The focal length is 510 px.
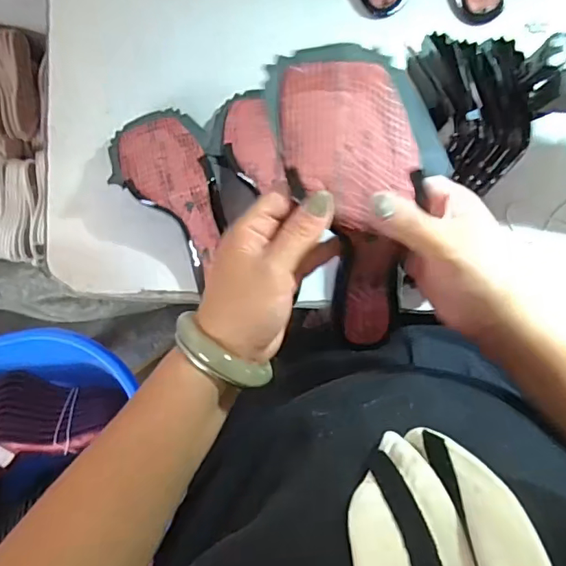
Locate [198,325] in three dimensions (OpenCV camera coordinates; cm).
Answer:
(-5.2, 2.6, 31.4)

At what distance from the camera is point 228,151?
503 mm

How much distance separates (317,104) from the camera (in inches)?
12.46

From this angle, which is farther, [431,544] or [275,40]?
[275,40]

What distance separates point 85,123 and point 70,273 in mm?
164

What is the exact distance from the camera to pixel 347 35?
534mm

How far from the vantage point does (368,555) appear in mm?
162

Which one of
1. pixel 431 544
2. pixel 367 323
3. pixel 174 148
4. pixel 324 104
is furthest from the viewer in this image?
pixel 174 148

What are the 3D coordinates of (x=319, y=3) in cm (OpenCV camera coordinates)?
(3.9, -29.3, 53.7)

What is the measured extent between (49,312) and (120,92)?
0.950m

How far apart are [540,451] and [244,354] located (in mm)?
180

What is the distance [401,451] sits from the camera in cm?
21.1

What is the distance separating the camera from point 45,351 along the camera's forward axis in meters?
0.708

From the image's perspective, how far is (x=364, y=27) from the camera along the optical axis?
0.529 meters

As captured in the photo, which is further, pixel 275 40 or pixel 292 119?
pixel 275 40

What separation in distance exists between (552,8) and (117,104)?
0.465 m

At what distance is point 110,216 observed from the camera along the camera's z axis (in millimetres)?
565

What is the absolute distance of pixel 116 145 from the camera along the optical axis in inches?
20.94

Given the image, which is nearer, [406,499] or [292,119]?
[406,499]

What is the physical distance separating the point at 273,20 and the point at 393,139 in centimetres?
31.1

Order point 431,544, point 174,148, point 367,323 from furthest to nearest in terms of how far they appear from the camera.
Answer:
point 174,148
point 367,323
point 431,544

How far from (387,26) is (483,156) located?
17.6 centimetres

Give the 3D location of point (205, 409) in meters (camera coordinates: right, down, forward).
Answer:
(-0.048, 0.078, 0.316)
